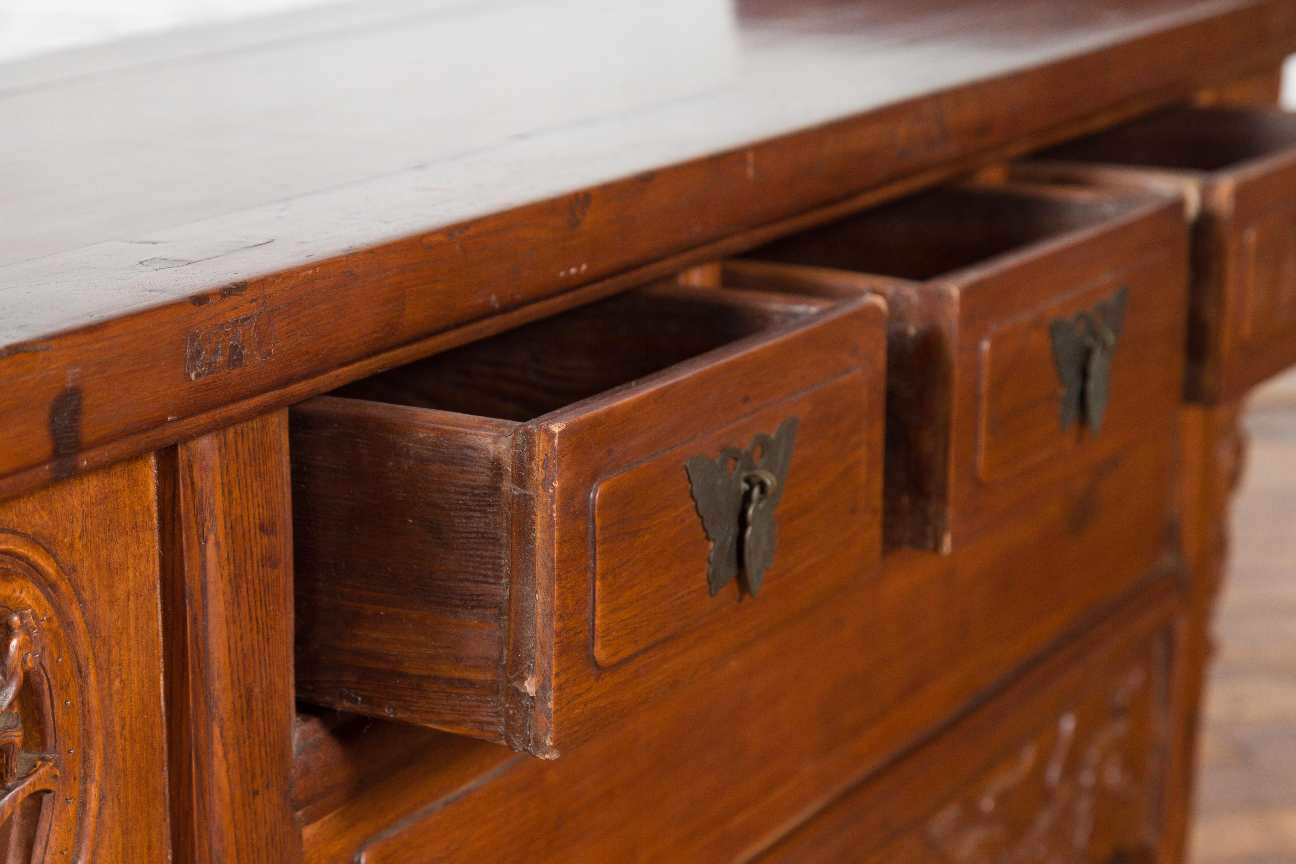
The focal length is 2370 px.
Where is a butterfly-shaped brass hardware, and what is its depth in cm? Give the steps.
Position in the image: (743, 504)
Opposite edges: (713, 596), (760, 433)
Apparent size = sqrt((760 - 713)^2 + (596 - 433)^2) = 170 px
Physical size ≈ 8.3 cm
Distance from the camera = focal length * physical size / apparent size = 2370 * 8.3 / 170 = 115.7 cm
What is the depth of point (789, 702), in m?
1.459
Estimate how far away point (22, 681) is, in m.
0.966
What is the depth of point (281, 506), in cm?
107.2
